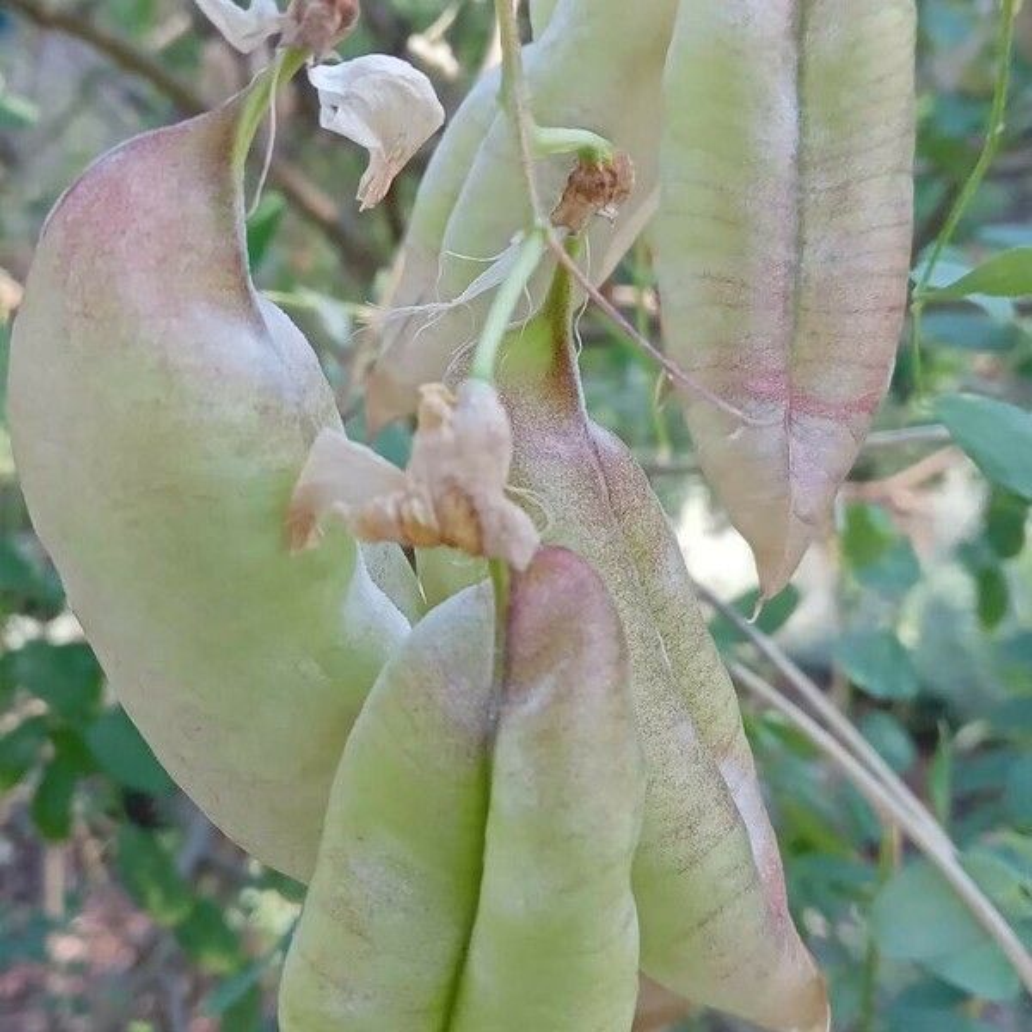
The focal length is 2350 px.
Which has the larger depth value, the green leaf near (939,934) or the brown dried petal near (427,485)?
Answer: the green leaf
Which has the larger depth value, pixel (807,477) or pixel (389,527)?
Answer: pixel (807,477)
Quick one: depth of the inflated seed pod near (195,485)?
Answer: 168 millimeters
please estimate depth for the white dried flower near (379,114)
Answer: 182 millimeters
What distance separates pixel (774,4) from the camera?
Answer: 185 millimeters
what's the real distance the inflated seed pod near (195,485) to the green leaf near (939,934)
Answer: 114 millimeters
Pixel (432,687): less than 300 millimeters from camera? (Y/N)
Answer: Y
I'd like to know the distance between the white dried flower near (379,114) and the brown dried petal near (427,485).
Answer: 39 millimeters
